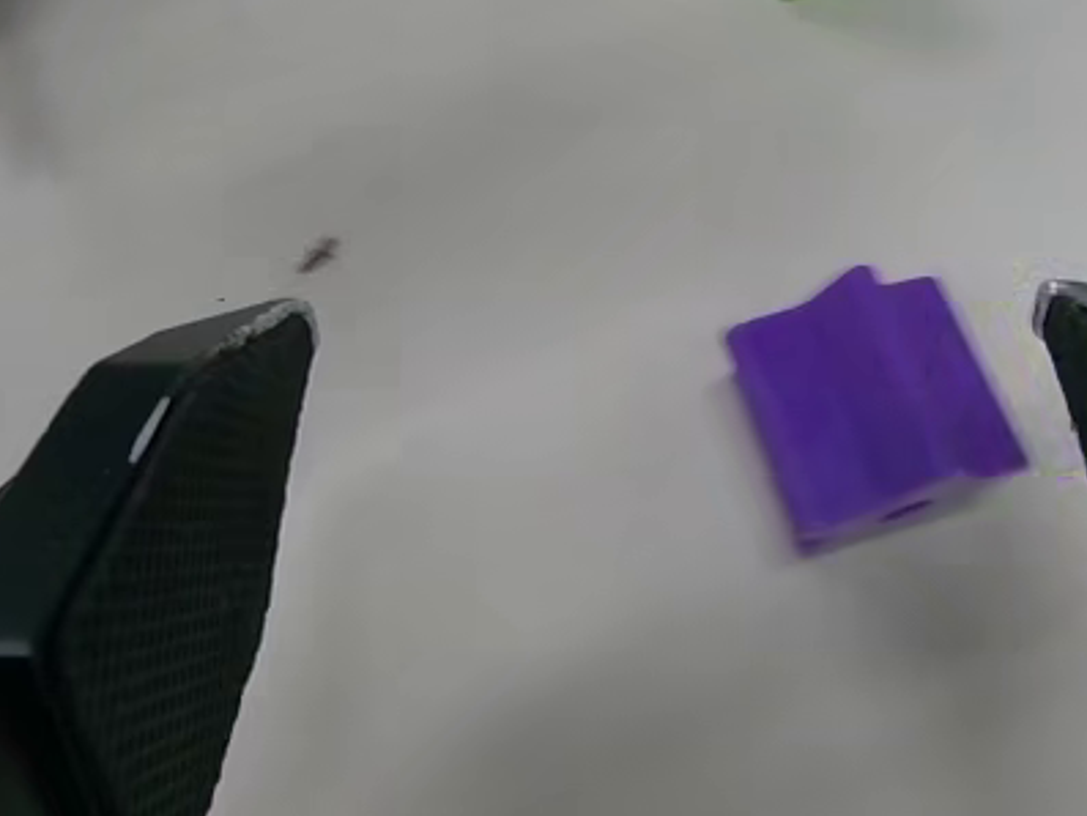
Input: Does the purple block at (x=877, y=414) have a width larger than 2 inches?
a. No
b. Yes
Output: a. No
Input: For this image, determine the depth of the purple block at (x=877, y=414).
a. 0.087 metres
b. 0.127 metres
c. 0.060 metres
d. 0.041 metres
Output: b. 0.127 metres
